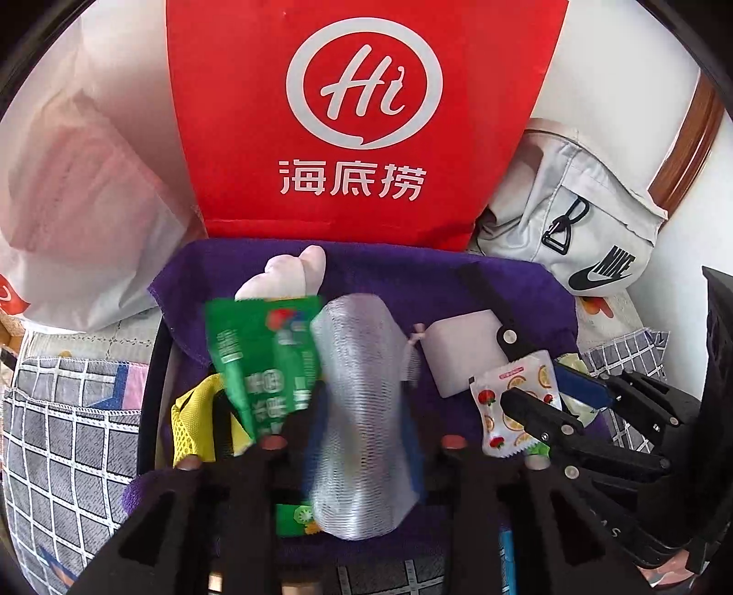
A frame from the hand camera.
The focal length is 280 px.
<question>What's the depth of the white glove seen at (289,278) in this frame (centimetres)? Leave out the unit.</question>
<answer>15.4</answer>
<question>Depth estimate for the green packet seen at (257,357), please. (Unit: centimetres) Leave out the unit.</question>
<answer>11.8</answer>
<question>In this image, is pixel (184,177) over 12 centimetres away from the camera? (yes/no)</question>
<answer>Yes.</answer>
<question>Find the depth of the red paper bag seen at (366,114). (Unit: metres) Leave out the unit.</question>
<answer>0.128</answer>
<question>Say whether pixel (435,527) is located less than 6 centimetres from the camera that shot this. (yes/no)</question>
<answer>No.</answer>
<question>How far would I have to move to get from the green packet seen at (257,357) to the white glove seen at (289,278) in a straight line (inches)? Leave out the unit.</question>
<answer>2.1</answer>
